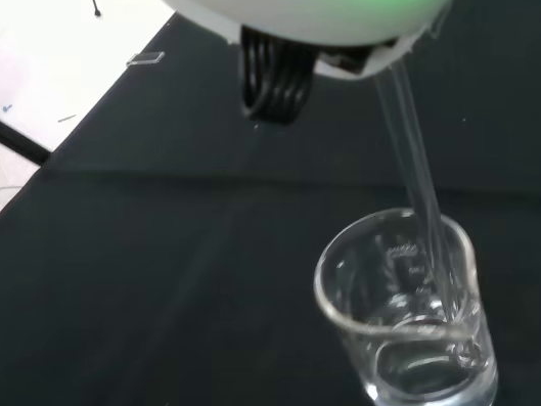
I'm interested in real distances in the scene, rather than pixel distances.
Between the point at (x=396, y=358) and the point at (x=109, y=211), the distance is 33.9 cm.
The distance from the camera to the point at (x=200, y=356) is 39.1 cm.
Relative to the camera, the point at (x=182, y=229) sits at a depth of 48.3 cm.
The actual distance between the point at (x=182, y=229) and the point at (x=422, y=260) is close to 23.2 cm.
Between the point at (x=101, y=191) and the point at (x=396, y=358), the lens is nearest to the point at (x=396, y=358).
